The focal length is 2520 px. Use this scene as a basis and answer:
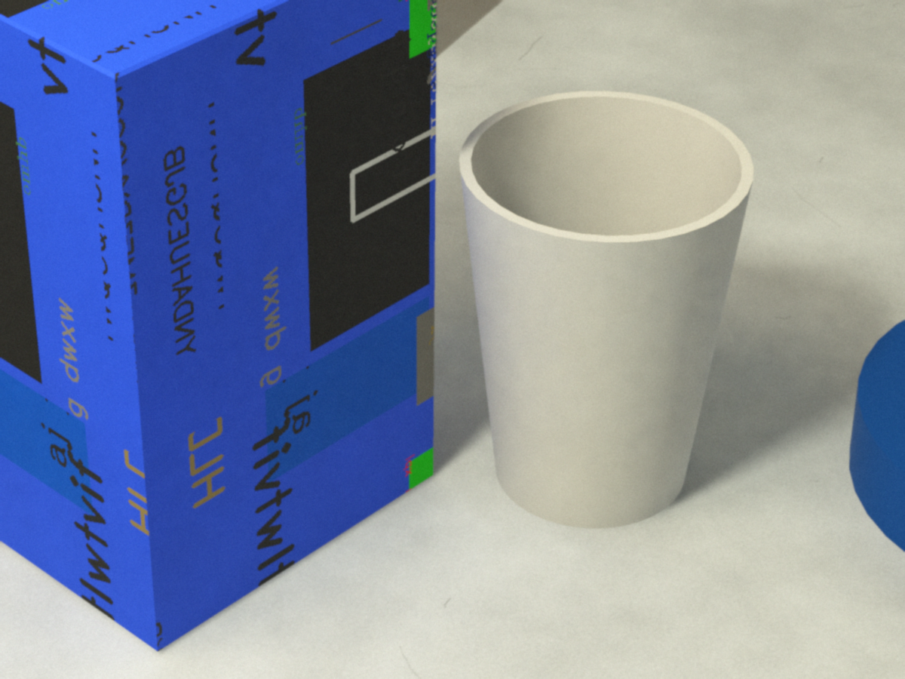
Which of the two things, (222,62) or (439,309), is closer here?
(222,62)

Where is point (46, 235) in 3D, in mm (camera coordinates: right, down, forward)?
(-95, -24, 590)

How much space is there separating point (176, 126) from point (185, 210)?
0.075ft

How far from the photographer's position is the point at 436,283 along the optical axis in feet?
2.551

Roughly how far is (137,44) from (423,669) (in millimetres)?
178

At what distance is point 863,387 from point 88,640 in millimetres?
221

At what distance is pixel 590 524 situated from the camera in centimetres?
67.9

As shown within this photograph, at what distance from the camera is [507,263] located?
633mm

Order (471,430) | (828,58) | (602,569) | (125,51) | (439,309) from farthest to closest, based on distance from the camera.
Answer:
(828,58)
(439,309)
(471,430)
(602,569)
(125,51)

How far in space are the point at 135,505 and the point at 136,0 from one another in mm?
124

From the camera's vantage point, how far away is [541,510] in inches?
26.82

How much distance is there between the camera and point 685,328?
2.106ft

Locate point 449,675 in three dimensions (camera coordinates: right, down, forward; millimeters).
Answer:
(-1, 84, 632)

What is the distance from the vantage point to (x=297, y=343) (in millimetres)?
628

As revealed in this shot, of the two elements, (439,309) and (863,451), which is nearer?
(863,451)

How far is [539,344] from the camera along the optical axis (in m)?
0.643

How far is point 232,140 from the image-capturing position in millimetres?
579
